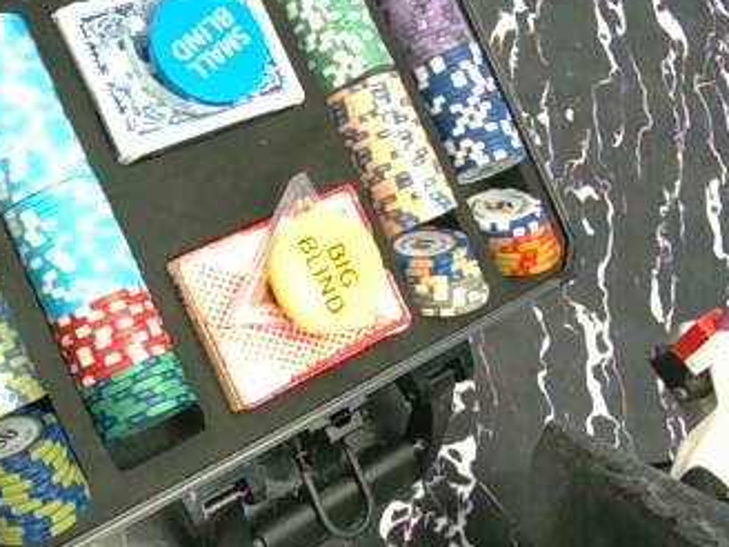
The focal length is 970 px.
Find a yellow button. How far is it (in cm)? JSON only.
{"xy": [327, 261], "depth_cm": 38.3}
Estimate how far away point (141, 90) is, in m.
0.381
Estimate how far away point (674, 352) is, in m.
0.385
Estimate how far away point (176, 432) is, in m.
0.381
